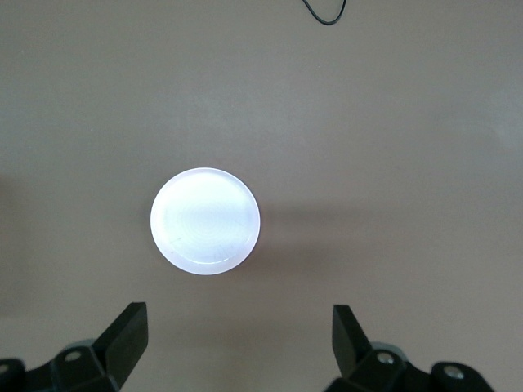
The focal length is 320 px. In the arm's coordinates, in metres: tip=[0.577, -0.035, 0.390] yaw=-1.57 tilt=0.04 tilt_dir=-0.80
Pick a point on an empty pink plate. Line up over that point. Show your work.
Empty pink plate: pixel (205, 221)
Going straight down, the gripper lands at: (249, 211)
Gap right in the image ≈ -0.077 m
Gap up in the image ≈ -0.017 m
Image right, in the arm's axes = (cos(yaw), sin(yaw)) = (cos(-1.57), sin(-1.57)) = (0.001, -1.000)
Image up, in the arm's axes = (-sin(yaw), cos(yaw)) = (1.000, 0.001)
Move = gap right × image right + gap up × image up = -0.077 × (0.001, -1.000) + (-0.017) × (1.000, 0.001) = (-0.017, 0.077) m
Goal = tip + move = (0.577, -0.035) + (-0.017, 0.077) = (0.560, 0.042) m
Length of the move = √((-0.017)² + 0.077²) = 0.079 m
Lined up already (within 0.02 m)? 0.079 ≥ 0.02, so no
